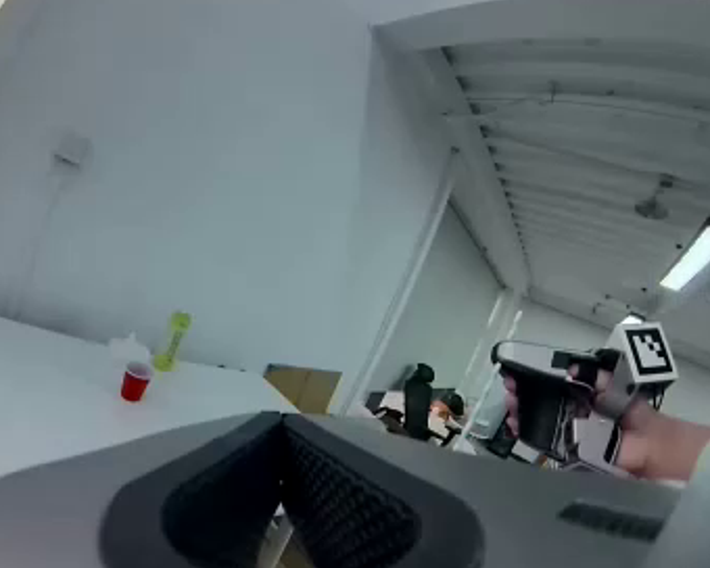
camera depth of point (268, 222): 1.16 meters
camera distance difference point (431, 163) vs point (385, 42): 0.65 meters
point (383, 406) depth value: 3.05 meters
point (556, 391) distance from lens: 0.32 meters
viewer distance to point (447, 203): 2.74 meters
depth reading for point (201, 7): 0.69 meters
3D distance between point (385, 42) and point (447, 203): 1.60 meters
